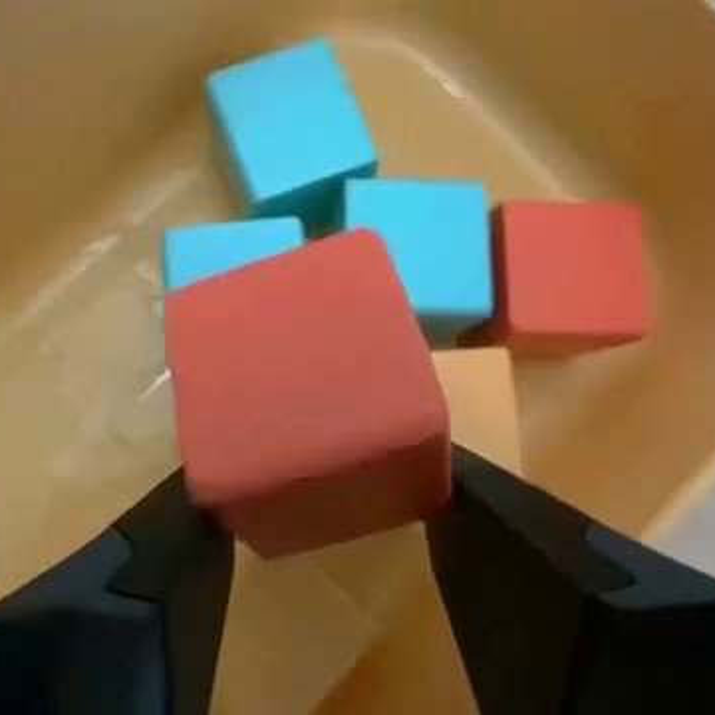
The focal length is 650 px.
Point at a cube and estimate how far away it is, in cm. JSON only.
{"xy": [571, 310], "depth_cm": 13.2}
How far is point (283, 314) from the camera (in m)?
0.073
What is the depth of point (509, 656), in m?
0.072
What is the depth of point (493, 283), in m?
0.136
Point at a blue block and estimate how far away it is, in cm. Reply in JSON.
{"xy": [288, 118], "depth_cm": 13.4}
